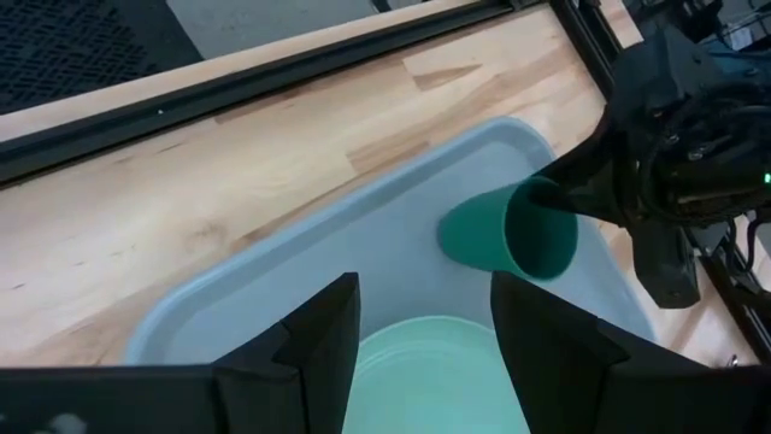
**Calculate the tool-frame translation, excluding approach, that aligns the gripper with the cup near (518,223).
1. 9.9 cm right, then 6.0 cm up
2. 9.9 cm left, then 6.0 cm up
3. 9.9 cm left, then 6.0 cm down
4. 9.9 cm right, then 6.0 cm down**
4.

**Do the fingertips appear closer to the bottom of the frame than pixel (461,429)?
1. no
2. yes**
1.

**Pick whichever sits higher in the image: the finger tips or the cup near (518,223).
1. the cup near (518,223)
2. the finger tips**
1.

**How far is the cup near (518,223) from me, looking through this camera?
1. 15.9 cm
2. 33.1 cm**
2.

